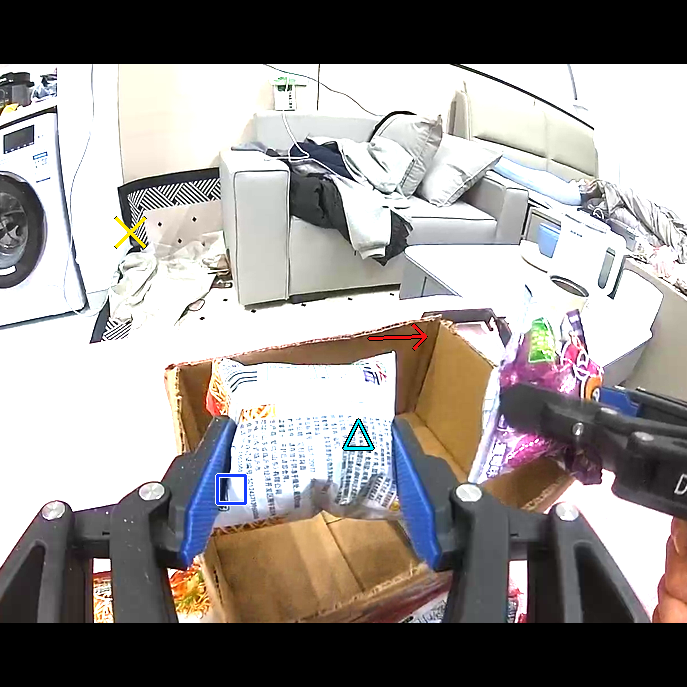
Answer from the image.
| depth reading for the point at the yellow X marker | 189.2 centimeters |
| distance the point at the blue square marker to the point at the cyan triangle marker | 4.3 centimeters |
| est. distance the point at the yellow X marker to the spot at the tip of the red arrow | 226.8 centimeters |
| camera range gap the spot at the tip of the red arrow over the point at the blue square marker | 20.2 centimeters |
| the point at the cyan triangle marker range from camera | 10.8 centimeters |
